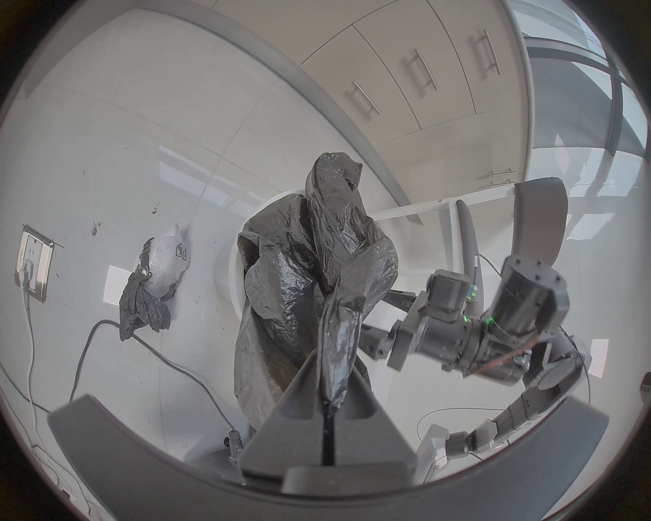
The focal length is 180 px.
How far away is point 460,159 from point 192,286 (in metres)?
1.056

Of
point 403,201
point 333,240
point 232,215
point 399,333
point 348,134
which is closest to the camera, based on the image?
point 333,240

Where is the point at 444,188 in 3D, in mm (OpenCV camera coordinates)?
(646, -395, 804)

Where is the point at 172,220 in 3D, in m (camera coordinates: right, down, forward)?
(-0.312, -0.083, 0.283)

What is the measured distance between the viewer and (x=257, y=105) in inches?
16.08

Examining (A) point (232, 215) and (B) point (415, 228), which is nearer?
(A) point (232, 215)

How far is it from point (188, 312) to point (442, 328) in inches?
17.07

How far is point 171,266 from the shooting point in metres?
0.236

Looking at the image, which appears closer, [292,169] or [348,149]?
[292,169]

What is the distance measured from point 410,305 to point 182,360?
17.84 inches

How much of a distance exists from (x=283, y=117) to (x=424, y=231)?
117.0 centimetres

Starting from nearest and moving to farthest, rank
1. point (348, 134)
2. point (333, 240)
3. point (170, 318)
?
point (333, 240) → point (170, 318) → point (348, 134)

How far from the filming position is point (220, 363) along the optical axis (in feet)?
1.111

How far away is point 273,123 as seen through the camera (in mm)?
452

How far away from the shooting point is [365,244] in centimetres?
9.5

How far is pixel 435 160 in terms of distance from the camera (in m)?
0.658

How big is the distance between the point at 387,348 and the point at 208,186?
0.450 m

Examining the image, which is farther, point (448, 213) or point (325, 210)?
point (448, 213)

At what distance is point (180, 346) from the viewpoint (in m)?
0.280

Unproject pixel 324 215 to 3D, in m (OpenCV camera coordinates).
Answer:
(-0.001, -0.028, 0.106)

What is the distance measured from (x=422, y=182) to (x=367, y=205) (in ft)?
1.118

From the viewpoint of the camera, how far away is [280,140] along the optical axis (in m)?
0.474

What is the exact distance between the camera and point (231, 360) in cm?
35.7
